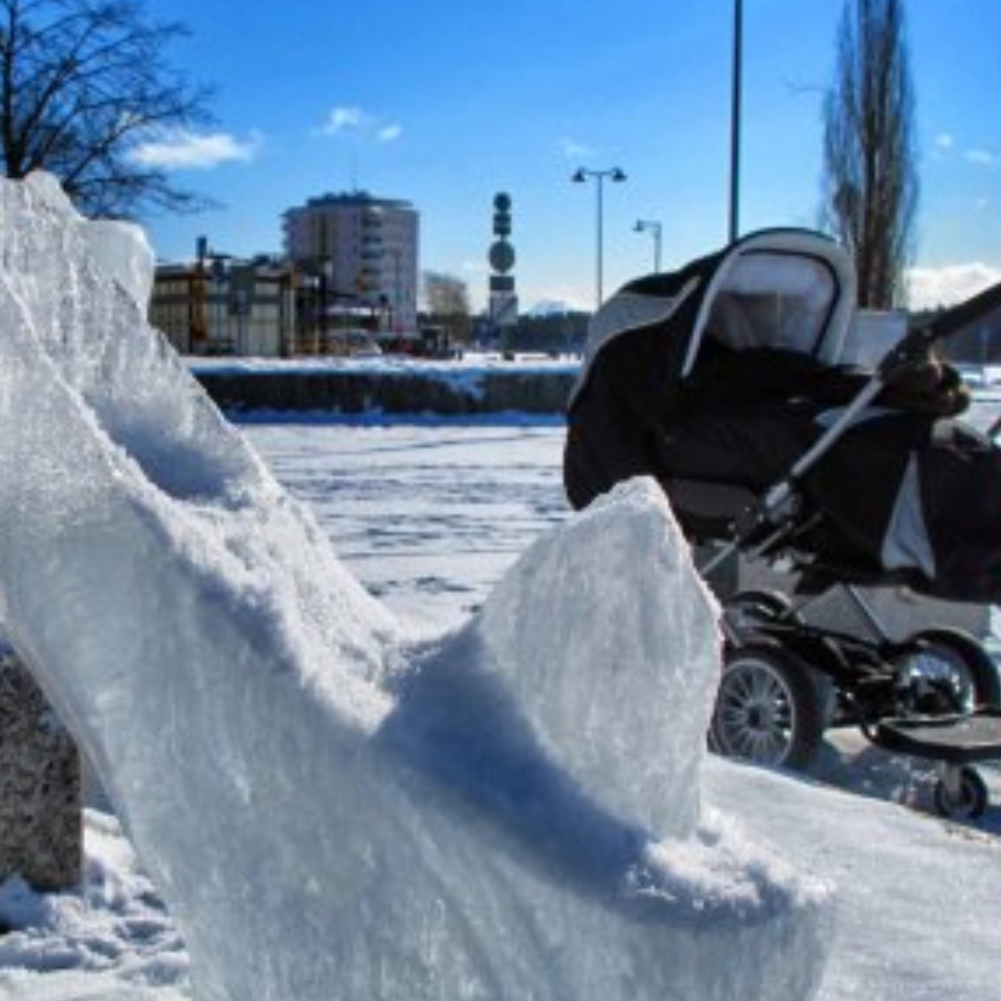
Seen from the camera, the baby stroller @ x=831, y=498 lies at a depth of 343.5 cm.
